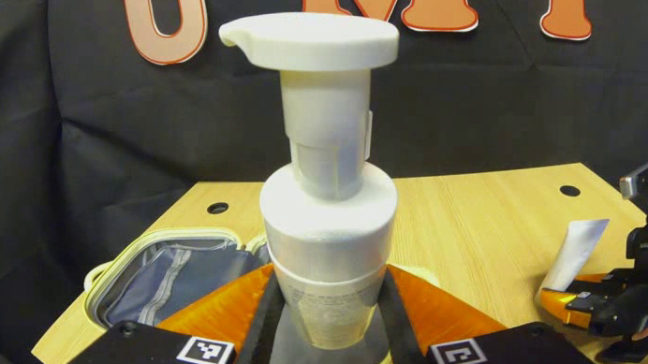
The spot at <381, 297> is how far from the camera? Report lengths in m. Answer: 0.129
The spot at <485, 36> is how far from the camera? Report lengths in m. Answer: 0.470
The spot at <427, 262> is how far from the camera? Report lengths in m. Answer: 0.457
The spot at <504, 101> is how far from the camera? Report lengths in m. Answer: 0.554
